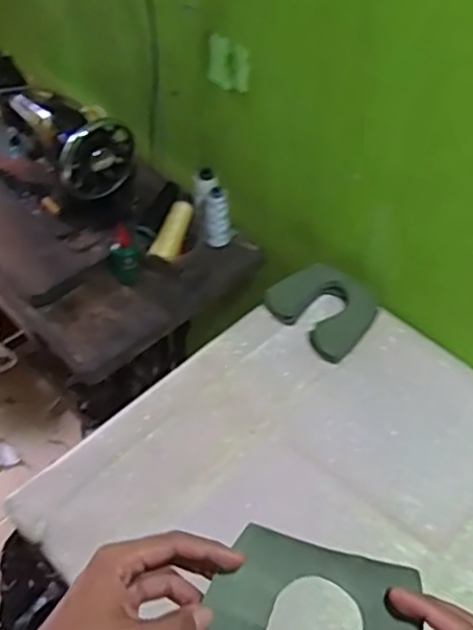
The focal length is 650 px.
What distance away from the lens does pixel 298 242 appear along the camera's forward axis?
1.196 m

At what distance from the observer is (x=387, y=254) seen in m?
1.005

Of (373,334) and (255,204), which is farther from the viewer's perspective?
(255,204)

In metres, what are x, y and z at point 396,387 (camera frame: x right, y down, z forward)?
(0.236, 0.107, 0.974)

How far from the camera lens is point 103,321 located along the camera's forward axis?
1.047m

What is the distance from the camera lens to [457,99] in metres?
0.753

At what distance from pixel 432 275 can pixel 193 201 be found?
43.5cm

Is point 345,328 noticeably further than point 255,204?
No

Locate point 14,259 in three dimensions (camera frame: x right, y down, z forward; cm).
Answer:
(-37.9, -9.5, 108.8)

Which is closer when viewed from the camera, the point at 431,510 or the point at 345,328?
the point at 431,510

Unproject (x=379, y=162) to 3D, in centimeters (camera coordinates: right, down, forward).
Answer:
(20.2, -21.5, 90.7)

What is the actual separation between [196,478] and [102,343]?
27.3cm

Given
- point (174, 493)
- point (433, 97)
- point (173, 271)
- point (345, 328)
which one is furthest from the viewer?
point (173, 271)

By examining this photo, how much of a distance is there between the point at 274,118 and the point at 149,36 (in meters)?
0.267

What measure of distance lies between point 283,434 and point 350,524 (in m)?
0.146

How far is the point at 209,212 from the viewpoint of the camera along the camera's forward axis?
1.105 meters

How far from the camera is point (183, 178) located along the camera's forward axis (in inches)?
50.05

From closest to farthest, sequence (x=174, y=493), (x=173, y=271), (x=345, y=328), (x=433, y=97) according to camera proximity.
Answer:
(x=433, y=97) < (x=174, y=493) < (x=345, y=328) < (x=173, y=271)

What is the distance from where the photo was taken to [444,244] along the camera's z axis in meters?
0.903

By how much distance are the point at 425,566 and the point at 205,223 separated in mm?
628

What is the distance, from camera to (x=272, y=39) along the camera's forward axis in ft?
3.075

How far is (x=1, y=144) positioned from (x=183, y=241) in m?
0.483

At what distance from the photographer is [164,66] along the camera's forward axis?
1.110 metres
